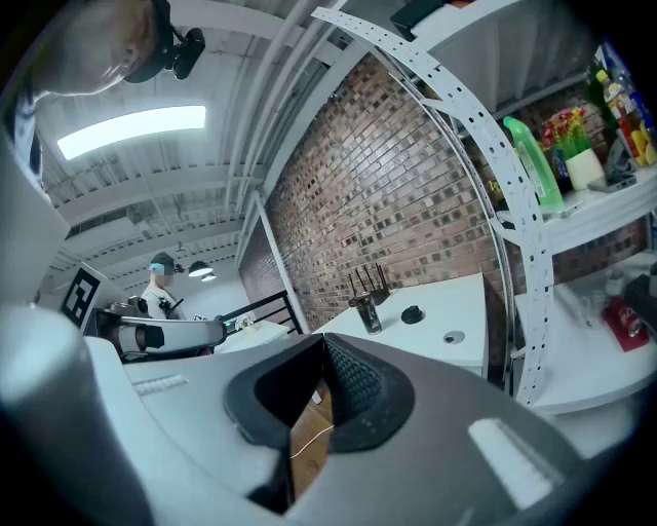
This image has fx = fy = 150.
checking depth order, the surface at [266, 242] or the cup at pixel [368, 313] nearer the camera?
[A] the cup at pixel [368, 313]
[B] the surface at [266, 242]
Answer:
A
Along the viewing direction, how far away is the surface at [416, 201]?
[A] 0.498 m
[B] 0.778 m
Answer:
B
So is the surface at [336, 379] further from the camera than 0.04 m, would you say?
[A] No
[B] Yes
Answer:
B
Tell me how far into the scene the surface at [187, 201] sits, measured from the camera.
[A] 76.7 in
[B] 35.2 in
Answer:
A
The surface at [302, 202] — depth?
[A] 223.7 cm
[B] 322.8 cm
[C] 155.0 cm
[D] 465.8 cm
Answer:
C
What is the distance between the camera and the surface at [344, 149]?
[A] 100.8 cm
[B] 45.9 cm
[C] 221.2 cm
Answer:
A
